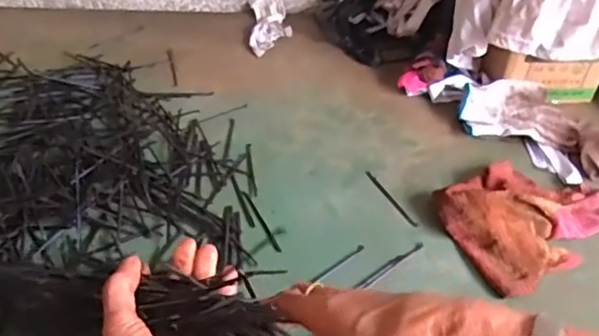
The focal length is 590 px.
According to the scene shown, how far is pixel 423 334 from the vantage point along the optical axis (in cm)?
34.0

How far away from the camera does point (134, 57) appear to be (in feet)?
3.115

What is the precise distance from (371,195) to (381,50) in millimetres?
346

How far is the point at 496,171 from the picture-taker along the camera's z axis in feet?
2.518

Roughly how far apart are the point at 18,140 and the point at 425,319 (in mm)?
621

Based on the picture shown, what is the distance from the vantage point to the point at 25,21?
1025mm

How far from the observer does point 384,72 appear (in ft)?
3.139

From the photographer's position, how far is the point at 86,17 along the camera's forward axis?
106.6cm

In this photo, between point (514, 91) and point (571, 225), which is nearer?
point (571, 225)

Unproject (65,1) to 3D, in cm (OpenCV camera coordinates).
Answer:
(-42.6, -30.4, 107.8)

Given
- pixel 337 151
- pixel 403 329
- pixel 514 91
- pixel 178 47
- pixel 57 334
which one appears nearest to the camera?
pixel 403 329

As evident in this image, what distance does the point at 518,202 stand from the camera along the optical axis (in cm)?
70.7

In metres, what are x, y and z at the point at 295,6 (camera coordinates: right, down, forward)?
(-0.008, -0.312, 1.133)

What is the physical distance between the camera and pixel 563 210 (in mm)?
719

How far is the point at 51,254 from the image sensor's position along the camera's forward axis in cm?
63.7

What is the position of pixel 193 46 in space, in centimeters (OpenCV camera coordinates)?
(-18.0, -20.7, 100.0)

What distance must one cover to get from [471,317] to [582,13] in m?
0.611

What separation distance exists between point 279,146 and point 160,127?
0.548 ft

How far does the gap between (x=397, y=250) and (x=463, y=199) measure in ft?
0.332

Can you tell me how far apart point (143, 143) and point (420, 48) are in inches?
19.57

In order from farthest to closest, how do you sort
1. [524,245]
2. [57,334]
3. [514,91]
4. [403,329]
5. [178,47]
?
[178,47], [514,91], [524,245], [57,334], [403,329]

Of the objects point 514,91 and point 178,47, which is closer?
point 514,91
